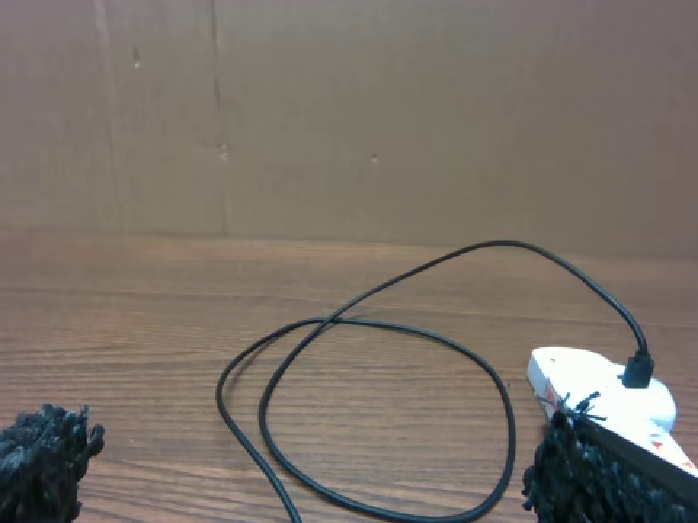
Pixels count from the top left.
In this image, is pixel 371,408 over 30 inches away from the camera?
no
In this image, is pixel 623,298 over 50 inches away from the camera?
no
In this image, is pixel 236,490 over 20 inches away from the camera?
no
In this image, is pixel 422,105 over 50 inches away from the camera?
no
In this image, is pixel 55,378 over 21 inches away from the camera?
no
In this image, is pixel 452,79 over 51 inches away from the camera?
no
